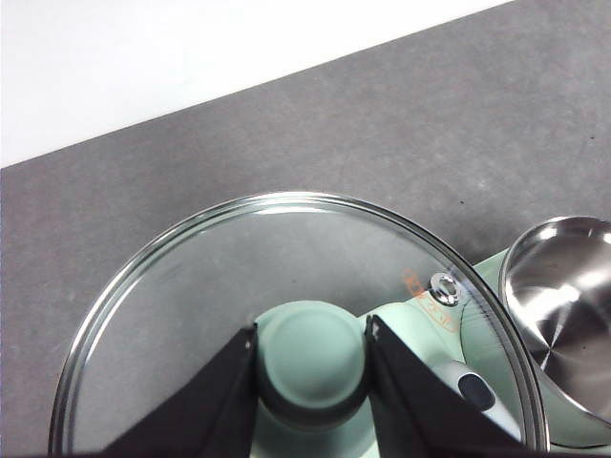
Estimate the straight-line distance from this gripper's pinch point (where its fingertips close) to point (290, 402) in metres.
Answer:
0.026

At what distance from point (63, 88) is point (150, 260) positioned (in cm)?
40.5

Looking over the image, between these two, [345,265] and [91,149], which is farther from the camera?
[91,149]

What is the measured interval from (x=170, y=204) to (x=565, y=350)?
1.380 feet

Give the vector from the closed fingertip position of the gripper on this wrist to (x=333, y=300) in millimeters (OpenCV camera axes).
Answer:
(8, -1, 53)

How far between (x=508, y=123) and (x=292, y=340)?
57.2cm

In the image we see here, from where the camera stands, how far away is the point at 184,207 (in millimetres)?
494

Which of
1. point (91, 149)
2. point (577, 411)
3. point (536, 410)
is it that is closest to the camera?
point (536, 410)

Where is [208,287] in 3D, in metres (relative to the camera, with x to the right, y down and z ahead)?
(-0.039, 0.022, 0.161)

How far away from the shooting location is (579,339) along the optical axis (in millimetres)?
376

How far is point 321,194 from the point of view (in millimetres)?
180

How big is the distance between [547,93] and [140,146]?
55.9 cm

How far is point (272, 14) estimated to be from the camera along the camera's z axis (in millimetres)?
523

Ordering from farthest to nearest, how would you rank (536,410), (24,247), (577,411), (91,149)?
(91,149), (24,247), (577,411), (536,410)

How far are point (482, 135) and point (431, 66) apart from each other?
5.64 inches

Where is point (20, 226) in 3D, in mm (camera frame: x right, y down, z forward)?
(-317, -3, 472)

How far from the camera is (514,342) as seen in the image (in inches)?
6.00

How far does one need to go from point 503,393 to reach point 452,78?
566 millimetres

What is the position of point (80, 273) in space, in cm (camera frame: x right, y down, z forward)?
(-23.8, 4.5, 44.7)

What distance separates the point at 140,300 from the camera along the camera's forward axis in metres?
0.155

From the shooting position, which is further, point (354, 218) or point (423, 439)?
point (354, 218)

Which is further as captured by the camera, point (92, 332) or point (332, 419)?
point (92, 332)

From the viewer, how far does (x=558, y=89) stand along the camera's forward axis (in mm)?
624

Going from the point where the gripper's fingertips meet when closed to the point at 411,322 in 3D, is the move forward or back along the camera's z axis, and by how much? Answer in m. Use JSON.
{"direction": "forward", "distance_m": 0.037}

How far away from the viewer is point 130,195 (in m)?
0.499

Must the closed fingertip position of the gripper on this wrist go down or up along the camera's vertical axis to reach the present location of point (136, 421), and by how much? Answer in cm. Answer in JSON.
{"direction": "down", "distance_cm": 3.3}

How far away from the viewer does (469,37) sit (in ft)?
2.222
